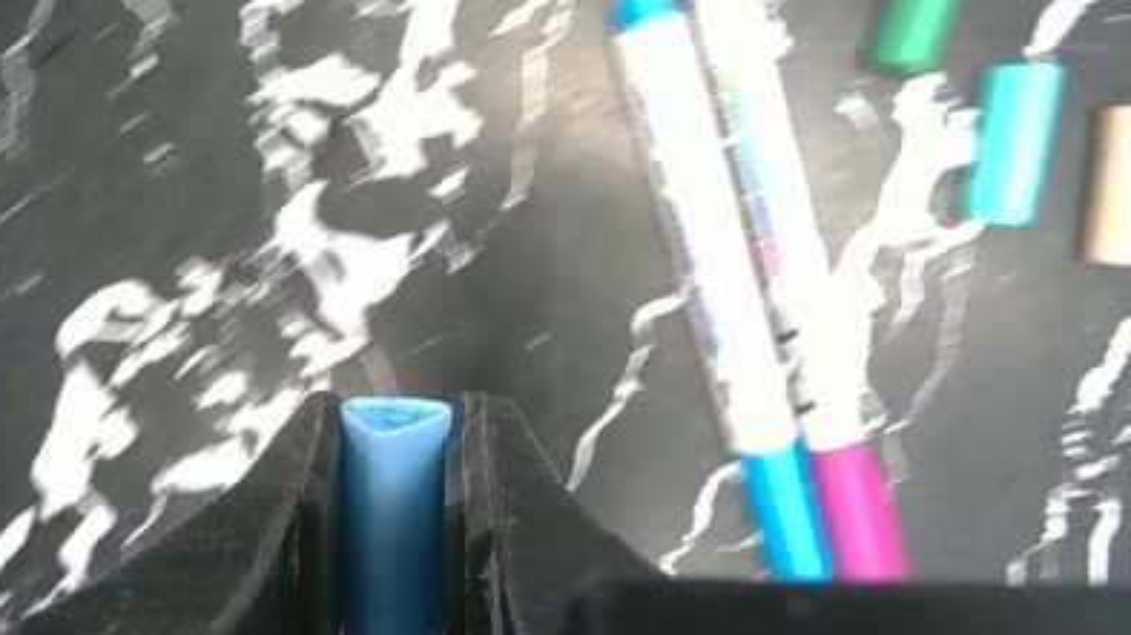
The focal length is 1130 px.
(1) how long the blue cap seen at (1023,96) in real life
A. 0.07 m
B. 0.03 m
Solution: B.
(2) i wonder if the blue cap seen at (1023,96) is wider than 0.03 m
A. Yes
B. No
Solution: B.
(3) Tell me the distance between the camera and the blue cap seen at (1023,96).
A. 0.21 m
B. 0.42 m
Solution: A.
